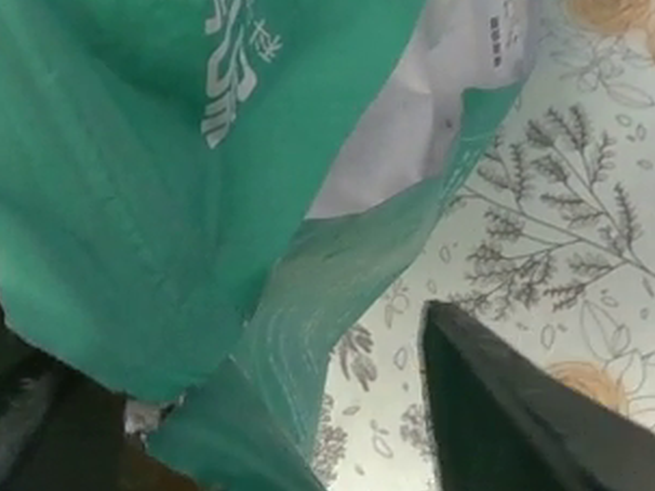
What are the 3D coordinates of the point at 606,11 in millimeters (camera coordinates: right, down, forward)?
(123, -104, 416)

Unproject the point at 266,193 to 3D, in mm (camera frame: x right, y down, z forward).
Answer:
(-9, -8, 135)

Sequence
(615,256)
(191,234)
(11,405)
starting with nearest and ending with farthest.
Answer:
(11,405)
(191,234)
(615,256)

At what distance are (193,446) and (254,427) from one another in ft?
0.042

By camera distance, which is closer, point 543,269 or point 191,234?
point 191,234

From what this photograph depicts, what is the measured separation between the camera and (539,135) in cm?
41.5

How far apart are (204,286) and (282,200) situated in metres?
0.020

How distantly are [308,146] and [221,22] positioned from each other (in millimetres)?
23

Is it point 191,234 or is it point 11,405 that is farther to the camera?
point 191,234

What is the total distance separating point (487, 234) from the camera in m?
0.412

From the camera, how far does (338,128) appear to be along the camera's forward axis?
0.146 metres

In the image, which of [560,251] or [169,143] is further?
[560,251]

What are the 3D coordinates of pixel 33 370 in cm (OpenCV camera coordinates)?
(-3.5, 1.5, 11.0)

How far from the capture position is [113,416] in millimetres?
127

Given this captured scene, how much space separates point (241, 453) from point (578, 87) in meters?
0.331

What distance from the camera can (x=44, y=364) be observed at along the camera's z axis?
0.364ft

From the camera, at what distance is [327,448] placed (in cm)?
41.5

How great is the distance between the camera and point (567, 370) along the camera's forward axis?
1.277 ft

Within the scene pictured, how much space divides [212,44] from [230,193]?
0.070 feet

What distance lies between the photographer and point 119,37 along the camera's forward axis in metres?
0.121

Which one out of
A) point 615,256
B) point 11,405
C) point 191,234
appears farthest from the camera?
point 615,256

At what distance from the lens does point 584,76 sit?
414 mm

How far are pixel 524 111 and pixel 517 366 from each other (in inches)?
12.62
